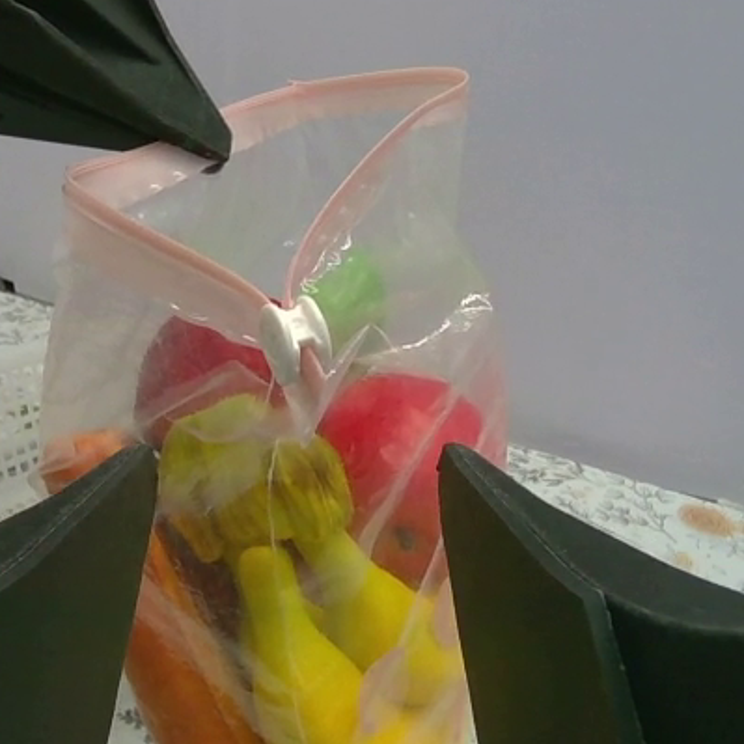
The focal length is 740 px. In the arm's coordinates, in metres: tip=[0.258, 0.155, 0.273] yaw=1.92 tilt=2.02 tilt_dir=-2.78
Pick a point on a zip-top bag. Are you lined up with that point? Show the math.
Zip-top bag: pixel (276, 317)
Going straight down, the gripper lands at: (294, 462)
Gap right in the picture ≈ -0.004 m
Gap up in the picture ≈ 0.000 m
Picture right, in the arm's axes = (cos(yaw), sin(yaw)) = (cos(1.92), sin(1.92)) = (-0.342, 0.940)
Picture up, in the arm's axes = (-sin(yaw), cos(yaw)) = (-0.940, -0.342)
Move = gap right × picture right + gap up × picture up = -0.004 × (-0.342, 0.940) + 0.000 × (-0.940, -0.342) = (0.001, -0.004) m
Goal = tip + move = (0.258, 0.155) + (0.001, -0.004) = (0.259, 0.151) m
Distance to move = √(0.001² + (-0.004)²) = 0.004 m
Lined up (within 0.02 m)? 0.004 < 0.02, so yes
